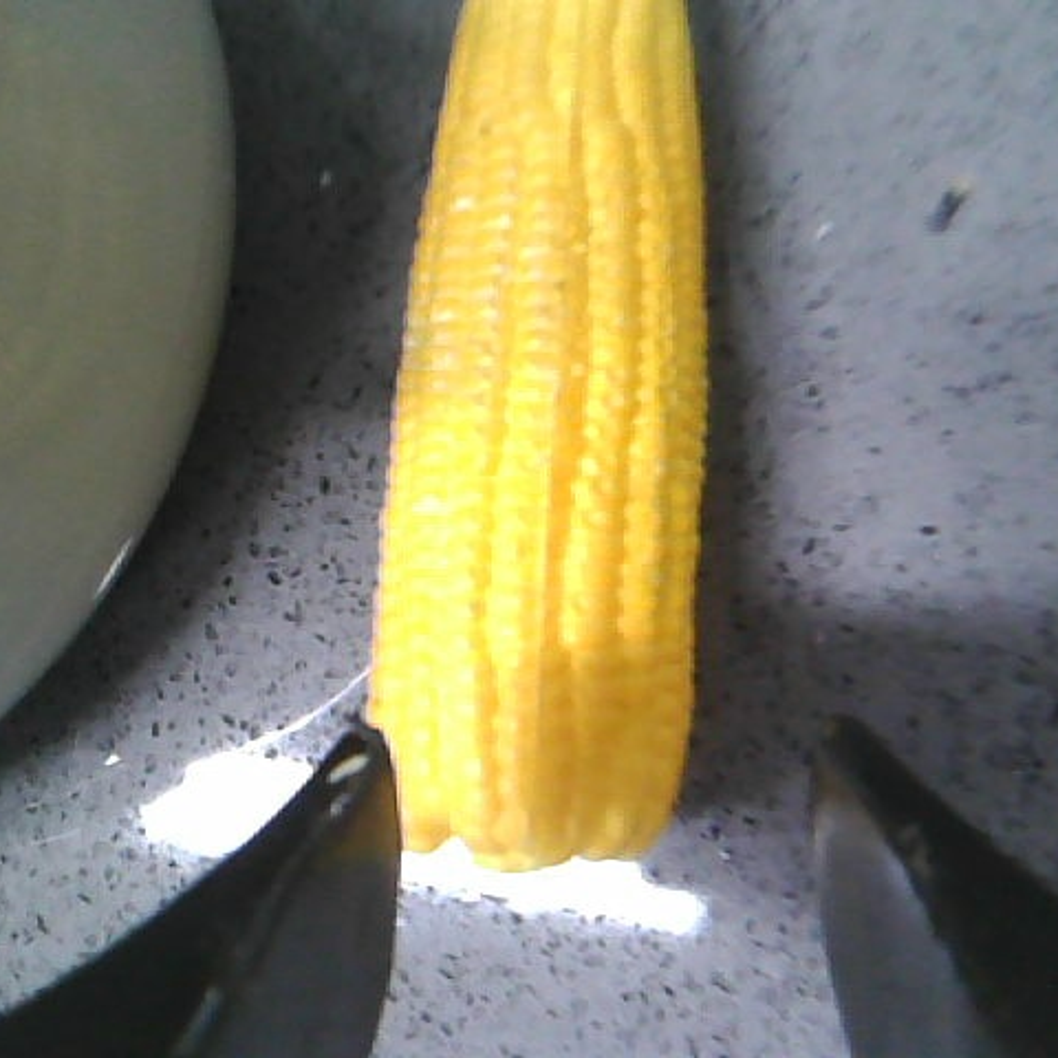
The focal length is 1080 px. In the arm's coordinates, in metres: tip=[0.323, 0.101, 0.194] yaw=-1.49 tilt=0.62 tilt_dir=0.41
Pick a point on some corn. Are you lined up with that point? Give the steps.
Corn: pixel (541, 538)
Going straight down, the gripper lands at: (654, 788)
Gap right in the image ≈ -0.011 m
Gap up in the image ≈ 0.033 m
Image right, in the arm's axes = (cos(yaw), sin(yaw)) = (cos(-1.49), sin(-1.49)) = (0.081, -0.997)
Image up, in the arm's axes = (-sin(yaw), cos(yaw)) = (0.997, 0.081)
Move = gap right * image right + gap up * image up = -0.011 * (0.081, -0.997) + 0.033 * (0.997, 0.081) = (0.032, 0.014) m
New position = tip + move = (0.323, 0.101) + (0.032, 0.014) = (0.355, 0.115) m
Length of the move = sqrt(0.032^2 + 0.014^2) = 0.035 m
Lined up (within 0.02 m)? 0.035 >= 0.02, so no
